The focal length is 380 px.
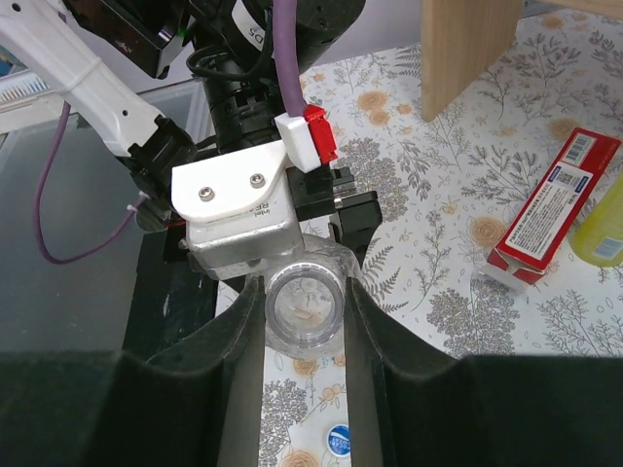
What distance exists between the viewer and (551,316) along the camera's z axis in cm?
37.9

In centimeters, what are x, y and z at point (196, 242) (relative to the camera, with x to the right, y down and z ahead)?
(-4.2, 0.2, 13.8)

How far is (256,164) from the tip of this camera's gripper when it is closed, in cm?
5.2

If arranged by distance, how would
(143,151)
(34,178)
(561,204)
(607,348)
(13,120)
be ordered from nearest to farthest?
(607,348) < (561,204) < (143,151) < (34,178) < (13,120)

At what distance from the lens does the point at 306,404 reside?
0.395 metres

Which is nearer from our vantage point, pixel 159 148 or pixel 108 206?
pixel 159 148

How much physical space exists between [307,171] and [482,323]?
1.090 ft

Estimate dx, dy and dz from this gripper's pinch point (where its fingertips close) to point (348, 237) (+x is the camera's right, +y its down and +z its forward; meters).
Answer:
(0.021, -0.019, 0.063)

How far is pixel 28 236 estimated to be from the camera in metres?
0.635

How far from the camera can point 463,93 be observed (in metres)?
0.554

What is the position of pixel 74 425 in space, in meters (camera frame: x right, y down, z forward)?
(-0.019, 0.015, 0.030)

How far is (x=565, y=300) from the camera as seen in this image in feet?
1.256

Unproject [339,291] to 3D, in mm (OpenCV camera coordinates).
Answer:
(10, 19, 138)

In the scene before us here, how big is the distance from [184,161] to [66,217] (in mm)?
312

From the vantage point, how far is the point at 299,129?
128mm

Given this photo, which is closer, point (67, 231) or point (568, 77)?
point (568, 77)

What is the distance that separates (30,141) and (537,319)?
943mm

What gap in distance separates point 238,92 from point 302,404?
1.031 feet

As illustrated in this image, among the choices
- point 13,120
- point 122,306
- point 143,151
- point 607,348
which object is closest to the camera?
point 607,348

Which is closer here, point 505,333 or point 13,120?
point 505,333

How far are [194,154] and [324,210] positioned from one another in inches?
14.82

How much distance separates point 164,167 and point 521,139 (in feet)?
1.478

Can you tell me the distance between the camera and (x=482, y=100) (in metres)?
0.539

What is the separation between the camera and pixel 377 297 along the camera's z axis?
43.4cm

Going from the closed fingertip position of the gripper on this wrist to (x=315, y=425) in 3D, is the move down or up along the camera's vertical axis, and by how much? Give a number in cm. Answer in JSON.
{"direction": "down", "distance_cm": 17.0}

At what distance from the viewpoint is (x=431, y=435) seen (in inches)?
1.73

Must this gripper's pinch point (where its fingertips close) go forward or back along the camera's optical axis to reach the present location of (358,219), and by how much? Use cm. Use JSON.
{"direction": "forward", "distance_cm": 5.0}
